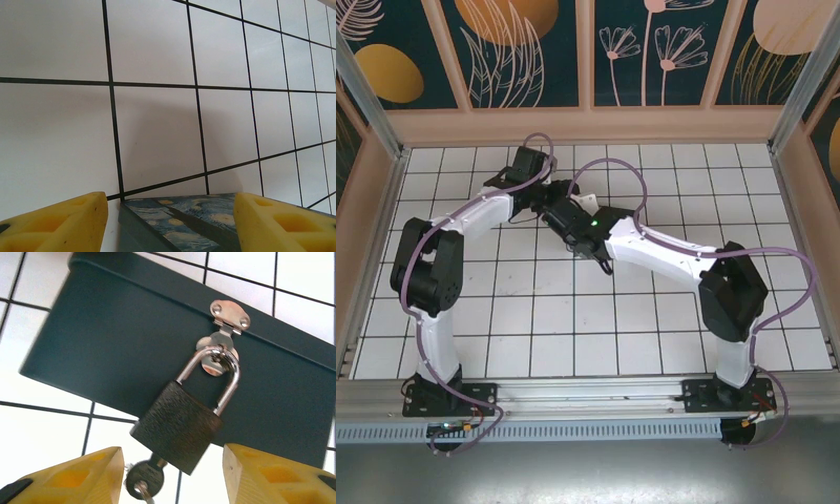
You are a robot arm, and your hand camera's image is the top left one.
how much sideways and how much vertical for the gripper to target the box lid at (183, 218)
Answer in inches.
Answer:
0.4 inches right / 2.1 inches down.
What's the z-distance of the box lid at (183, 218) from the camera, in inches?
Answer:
5.9 inches.
